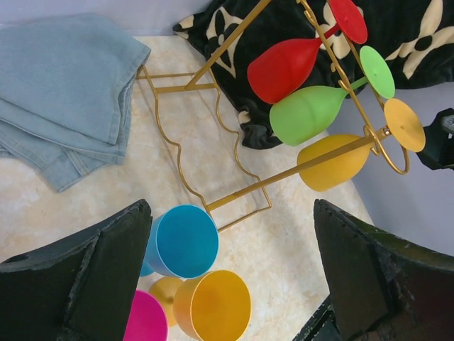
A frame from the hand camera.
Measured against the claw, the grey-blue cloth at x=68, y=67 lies left.
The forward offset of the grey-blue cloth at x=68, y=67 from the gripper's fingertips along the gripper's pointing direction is 325 mm.
